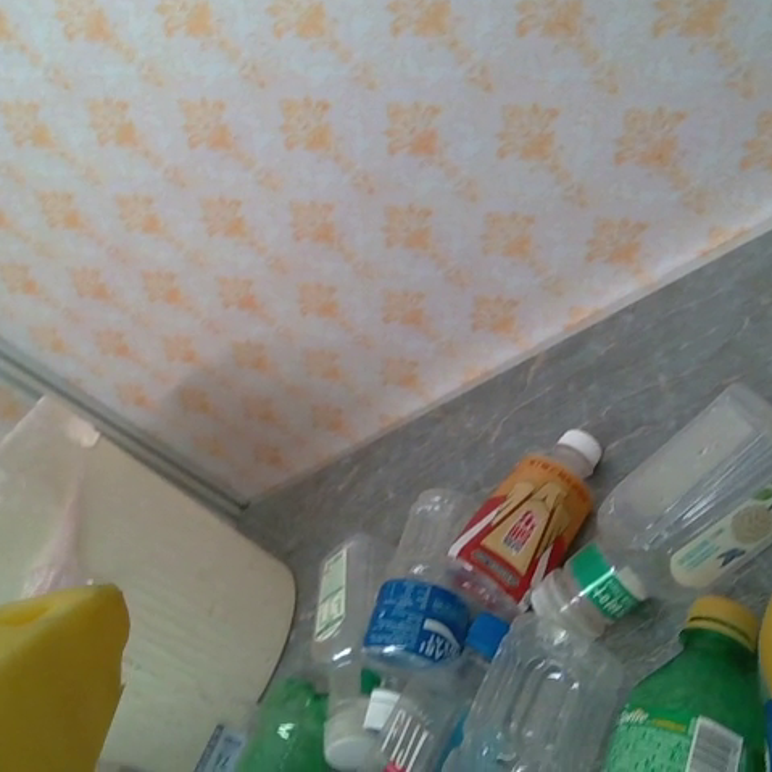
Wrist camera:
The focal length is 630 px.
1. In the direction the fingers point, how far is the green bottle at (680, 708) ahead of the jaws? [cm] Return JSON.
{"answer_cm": 9.4}
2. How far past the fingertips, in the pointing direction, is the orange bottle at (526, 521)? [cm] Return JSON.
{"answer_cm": 23.7}
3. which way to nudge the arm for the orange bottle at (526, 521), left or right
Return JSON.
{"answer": "right"}
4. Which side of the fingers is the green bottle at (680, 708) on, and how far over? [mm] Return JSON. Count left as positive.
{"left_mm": -91}
